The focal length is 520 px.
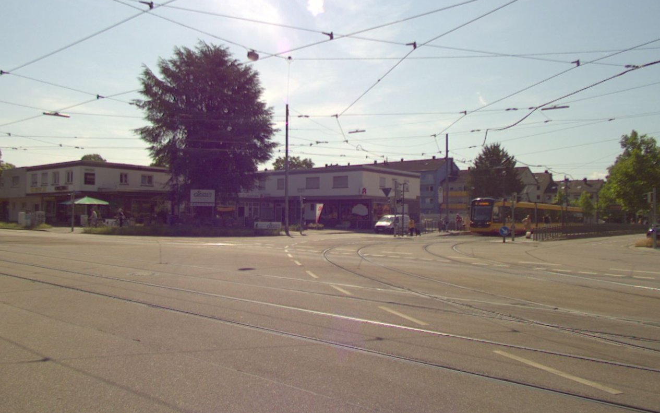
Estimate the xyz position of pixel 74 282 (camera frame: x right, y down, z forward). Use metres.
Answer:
(-5.74, 1.66, 11.27)

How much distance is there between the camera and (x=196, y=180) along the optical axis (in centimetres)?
5189

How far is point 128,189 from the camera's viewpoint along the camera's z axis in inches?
2318

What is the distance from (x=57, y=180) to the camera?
5791 centimetres

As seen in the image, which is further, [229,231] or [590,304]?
[229,231]

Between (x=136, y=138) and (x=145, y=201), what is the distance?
30.9ft

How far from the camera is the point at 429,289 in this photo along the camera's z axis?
453 inches

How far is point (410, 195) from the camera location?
67863 mm

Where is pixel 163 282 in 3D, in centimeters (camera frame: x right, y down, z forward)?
(-379, 168, 1156)

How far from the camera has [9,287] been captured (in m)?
10.0

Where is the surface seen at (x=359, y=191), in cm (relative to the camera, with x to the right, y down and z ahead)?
(315, -160, 5871)

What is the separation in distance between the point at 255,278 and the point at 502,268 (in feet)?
29.4

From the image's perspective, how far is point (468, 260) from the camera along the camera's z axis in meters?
21.1

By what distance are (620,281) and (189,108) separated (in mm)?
41735

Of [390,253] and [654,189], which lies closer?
[390,253]

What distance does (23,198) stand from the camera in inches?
2458

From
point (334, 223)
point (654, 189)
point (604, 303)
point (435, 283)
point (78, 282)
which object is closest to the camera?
point (604, 303)

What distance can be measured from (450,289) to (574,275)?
634cm

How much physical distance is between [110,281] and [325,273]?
18.7ft

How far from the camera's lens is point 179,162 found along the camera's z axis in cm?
4929

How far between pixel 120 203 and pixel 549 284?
50537 millimetres

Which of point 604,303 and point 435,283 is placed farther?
point 435,283

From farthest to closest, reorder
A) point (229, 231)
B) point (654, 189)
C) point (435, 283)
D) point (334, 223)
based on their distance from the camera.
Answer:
point (334, 223) → point (229, 231) → point (654, 189) → point (435, 283)
